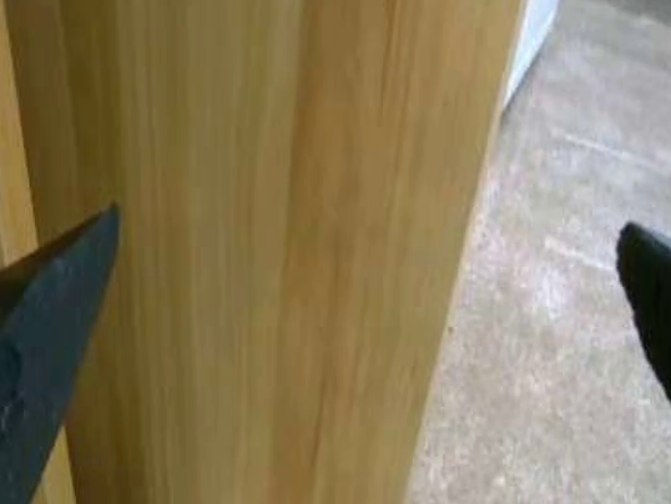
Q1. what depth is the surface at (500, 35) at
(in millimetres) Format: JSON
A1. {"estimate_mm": 227}

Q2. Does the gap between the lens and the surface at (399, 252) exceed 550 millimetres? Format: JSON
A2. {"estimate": false}

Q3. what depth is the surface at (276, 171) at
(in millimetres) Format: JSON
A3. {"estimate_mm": 297}

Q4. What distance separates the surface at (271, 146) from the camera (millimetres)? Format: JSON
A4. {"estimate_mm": 292}

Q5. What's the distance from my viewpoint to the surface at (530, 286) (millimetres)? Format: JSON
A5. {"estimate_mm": 981}

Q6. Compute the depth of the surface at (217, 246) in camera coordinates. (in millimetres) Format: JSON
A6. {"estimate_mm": 336}

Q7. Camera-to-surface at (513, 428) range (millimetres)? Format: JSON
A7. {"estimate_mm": 789}

